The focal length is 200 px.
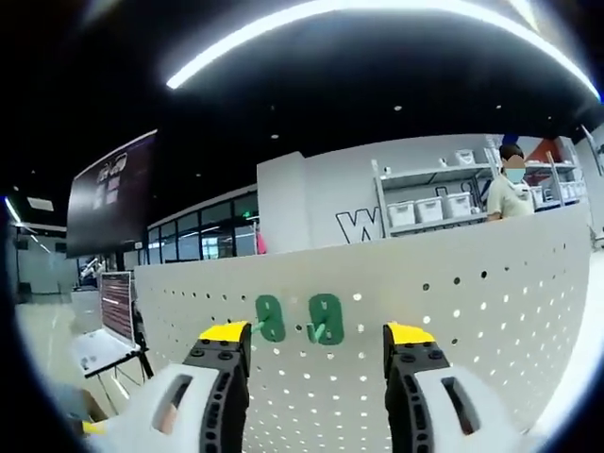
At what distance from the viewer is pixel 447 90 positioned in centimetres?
150.3

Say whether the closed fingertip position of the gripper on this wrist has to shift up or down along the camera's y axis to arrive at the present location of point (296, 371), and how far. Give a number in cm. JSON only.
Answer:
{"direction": "down", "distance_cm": 7.2}

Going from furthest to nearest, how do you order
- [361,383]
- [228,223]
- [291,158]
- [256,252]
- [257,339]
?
[228,223] > [291,158] > [256,252] > [257,339] > [361,383]

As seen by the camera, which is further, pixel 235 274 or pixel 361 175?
pixel 361 175

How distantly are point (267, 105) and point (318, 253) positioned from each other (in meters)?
2.305

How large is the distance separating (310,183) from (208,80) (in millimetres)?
1978

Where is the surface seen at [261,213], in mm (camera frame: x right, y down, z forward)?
(-743, -266, 2803)

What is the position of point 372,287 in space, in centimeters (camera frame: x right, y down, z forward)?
(4.2, 4.0, 13.6)

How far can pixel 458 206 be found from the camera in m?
1.743

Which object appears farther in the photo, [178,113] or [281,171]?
[281,171]

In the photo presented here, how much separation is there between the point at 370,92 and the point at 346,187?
131.5 cm

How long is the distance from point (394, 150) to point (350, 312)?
9.381ft

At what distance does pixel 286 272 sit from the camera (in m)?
0.157

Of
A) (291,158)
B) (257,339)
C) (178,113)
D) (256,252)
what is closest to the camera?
(257,339)

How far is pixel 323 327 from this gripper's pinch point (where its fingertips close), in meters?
0.024

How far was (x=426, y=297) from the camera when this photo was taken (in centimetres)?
12.3

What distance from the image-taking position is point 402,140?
2.463 m

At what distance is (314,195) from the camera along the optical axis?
280.8 cm

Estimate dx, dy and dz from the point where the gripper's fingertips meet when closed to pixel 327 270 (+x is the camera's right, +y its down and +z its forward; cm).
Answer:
(-0.1, -2.7, 1.9)

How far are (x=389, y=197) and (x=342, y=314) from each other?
8.352ft

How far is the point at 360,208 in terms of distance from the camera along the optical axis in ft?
8.528

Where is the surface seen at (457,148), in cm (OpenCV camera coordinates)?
(208.6, -121.6, 215.9)

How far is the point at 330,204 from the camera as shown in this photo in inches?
107.24

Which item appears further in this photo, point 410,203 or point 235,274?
point 410,203

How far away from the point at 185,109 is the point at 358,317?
2.480 m

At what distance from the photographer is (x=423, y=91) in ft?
5.334

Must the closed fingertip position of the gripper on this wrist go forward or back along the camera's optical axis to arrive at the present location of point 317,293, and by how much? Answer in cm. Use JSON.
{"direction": "forward", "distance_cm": 2.1}
